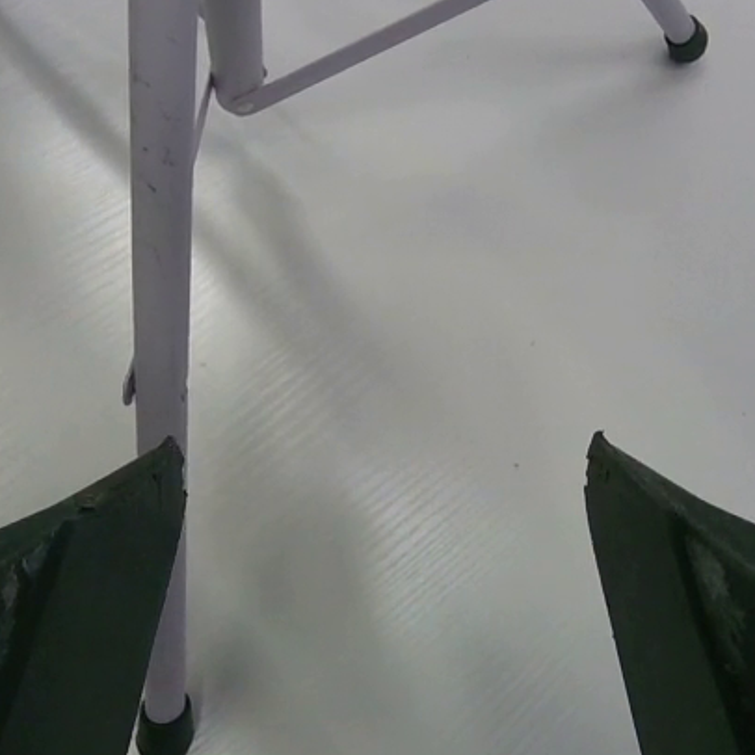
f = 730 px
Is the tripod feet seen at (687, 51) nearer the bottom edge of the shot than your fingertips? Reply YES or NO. NO
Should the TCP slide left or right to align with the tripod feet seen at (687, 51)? right
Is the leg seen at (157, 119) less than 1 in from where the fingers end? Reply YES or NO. NO
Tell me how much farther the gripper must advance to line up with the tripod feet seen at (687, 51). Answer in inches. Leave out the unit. 11.4
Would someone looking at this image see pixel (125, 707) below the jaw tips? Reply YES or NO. YES
